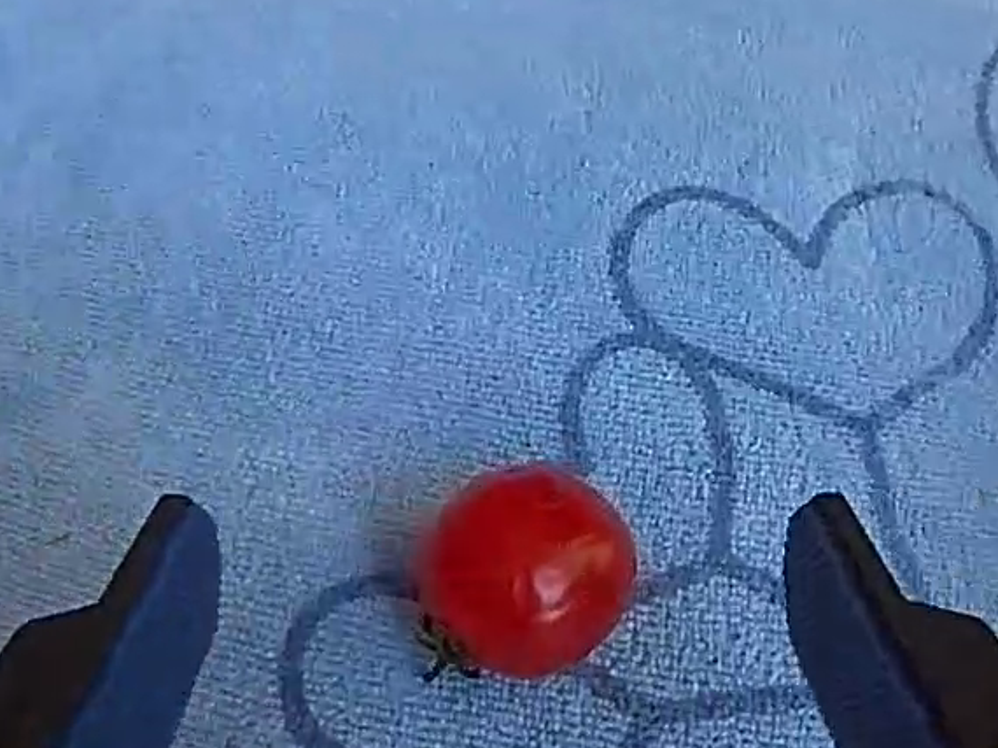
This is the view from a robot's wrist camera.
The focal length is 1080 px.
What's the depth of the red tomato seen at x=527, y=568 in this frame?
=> ~132 mm
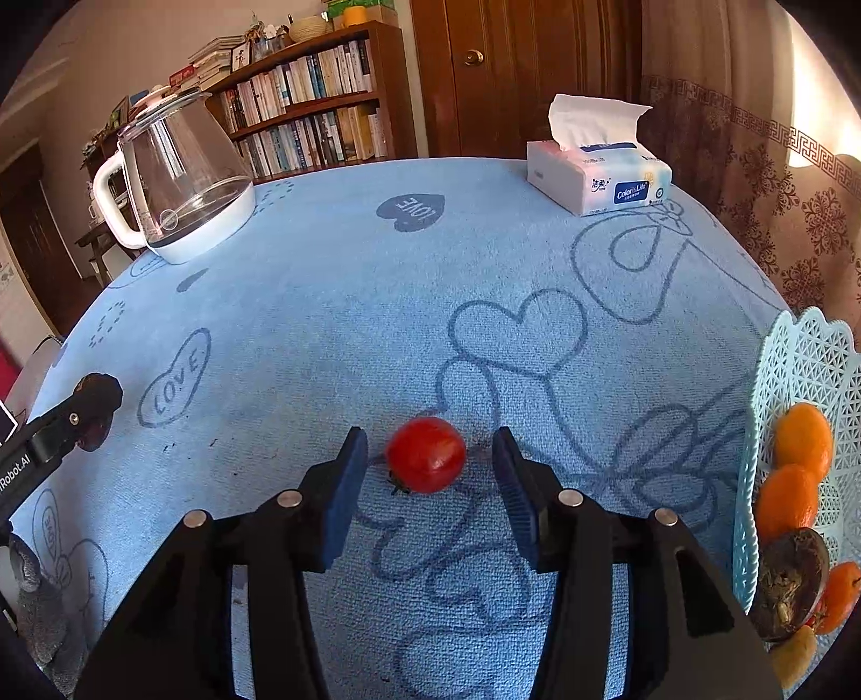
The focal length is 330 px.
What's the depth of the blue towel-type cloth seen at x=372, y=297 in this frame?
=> ~197 mm
